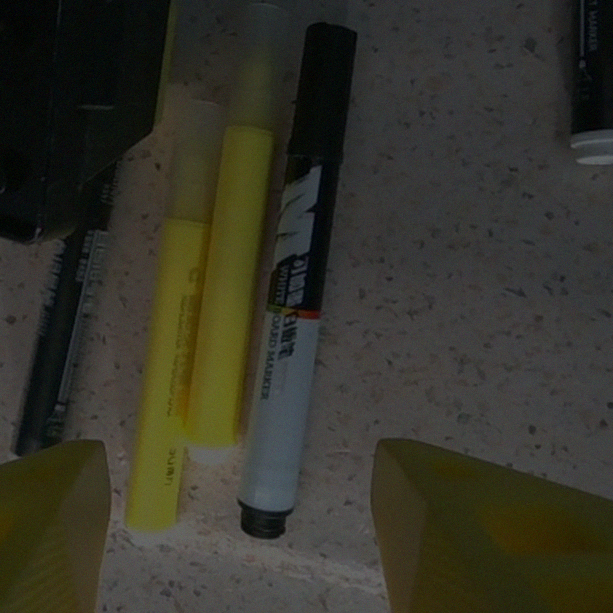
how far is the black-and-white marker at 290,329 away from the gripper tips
about 3.2 inches

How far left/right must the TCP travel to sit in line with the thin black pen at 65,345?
2.1 inches left

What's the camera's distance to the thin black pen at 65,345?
about 7.7 inches

